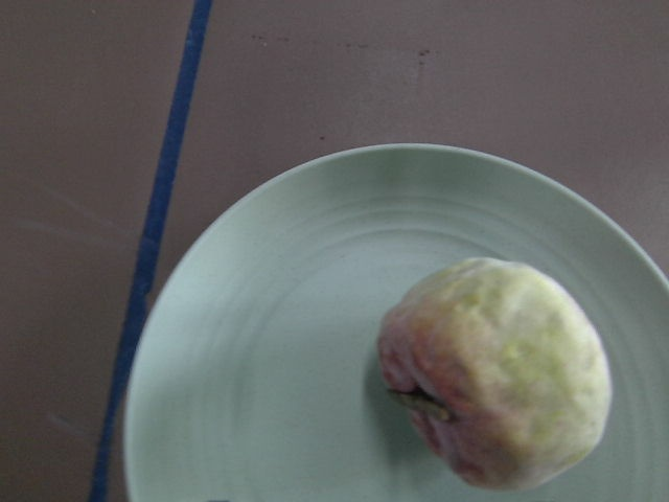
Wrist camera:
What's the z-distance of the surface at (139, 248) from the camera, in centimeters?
about 23.5cm
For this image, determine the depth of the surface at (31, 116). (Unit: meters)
about 0.255m
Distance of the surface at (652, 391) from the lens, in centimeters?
about 19.7cm
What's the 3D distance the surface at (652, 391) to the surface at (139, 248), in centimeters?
about 23.6cm
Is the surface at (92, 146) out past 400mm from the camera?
nope
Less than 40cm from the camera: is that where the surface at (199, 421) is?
yep
